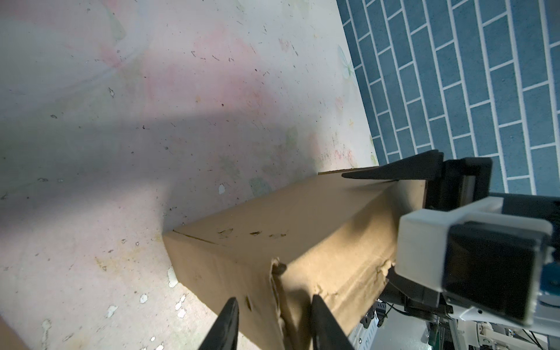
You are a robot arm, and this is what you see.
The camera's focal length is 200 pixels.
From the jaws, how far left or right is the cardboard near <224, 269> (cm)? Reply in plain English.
That's 2.6 centimetres left.

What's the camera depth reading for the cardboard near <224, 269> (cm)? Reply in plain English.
It's 11.2 centimetres away.

